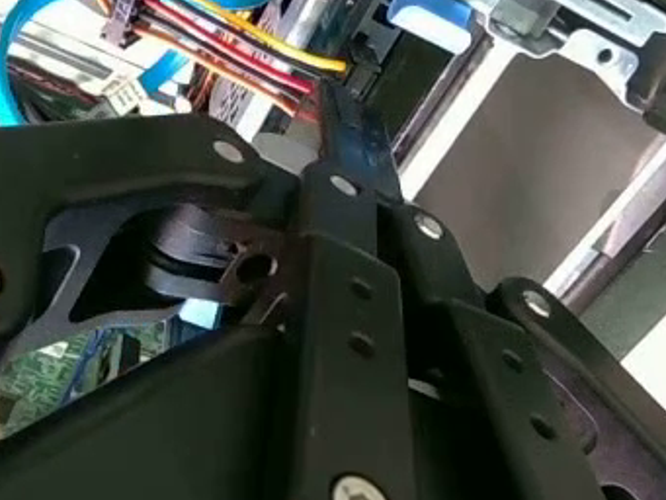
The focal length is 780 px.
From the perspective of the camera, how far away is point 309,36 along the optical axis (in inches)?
6.41

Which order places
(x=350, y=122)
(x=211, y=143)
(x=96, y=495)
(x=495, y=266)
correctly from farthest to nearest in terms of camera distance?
(x=495, y=266)
(x=350, y=122)
(x=211, y=143)
(x=96, y=495)

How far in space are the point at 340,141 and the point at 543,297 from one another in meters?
0.044

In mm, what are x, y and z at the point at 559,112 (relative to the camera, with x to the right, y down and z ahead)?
(69, -43, 240)

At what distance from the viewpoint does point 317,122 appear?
0.145 m

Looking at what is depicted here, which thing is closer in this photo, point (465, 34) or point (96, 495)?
point (96, 495)

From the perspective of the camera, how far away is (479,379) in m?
0.092

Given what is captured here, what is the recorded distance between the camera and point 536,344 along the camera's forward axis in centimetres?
11.4

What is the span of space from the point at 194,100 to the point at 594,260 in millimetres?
139

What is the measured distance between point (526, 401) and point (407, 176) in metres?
0.095

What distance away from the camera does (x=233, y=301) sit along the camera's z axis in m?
0.115

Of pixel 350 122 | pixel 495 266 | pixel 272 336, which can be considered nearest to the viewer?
pixel 272 336

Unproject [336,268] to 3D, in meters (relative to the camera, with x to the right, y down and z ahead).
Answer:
(0.000, 0.002, 0.096)

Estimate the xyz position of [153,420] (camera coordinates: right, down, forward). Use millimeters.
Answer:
(-17, 16, 72)

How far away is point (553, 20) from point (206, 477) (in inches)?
4.89

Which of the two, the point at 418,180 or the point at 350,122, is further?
the point at 418,180

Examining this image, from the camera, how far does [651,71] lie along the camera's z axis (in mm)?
159

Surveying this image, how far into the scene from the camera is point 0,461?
0.202 ft

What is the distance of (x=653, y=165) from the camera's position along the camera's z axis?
0.556 feet

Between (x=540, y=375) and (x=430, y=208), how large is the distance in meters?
0.210

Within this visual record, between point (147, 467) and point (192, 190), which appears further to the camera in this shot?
point (192, 190)

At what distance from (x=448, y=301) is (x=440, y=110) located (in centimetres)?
7.6

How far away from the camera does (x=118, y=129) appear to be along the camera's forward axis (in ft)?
0.332
